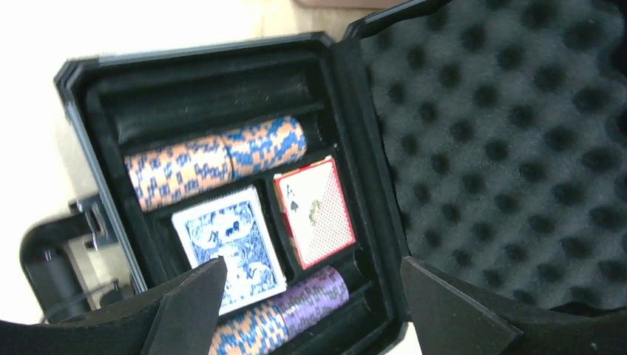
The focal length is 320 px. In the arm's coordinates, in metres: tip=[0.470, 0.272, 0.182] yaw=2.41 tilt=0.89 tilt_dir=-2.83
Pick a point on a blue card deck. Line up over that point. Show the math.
Blue card deck: pixel (220, 228)
Going straight down, the gripper lands at: (228, 227)
Error right in the image ~ -0.006 m
Error up in the image ~ -0.001 m
Image right, in the arm's axes = (cos(yaw), sin(yaw)) = (cos(2.41), sin(2.41)) = (-0.744, 0.668)
Image up, in the arm's axes = (-sin(yaw), cos(yaw)) = (-0.668, -0.744)
Move = error right * image right + error up * image up = -0.006 * (-0.744, 0.668) + (-0.001) * (-0.668, -0.744) = (0.005, -0.003) m
New position = tip + move = (0.470, 0.272) + (0.005, -0.003) = (0.475, 0.269) m
Length of the move = sqrt(0.005**2 + (-0.003)**2) = 0.006 m
Lined up to begin with (within 0.02 m)? 0.006 < 0.02, so yes
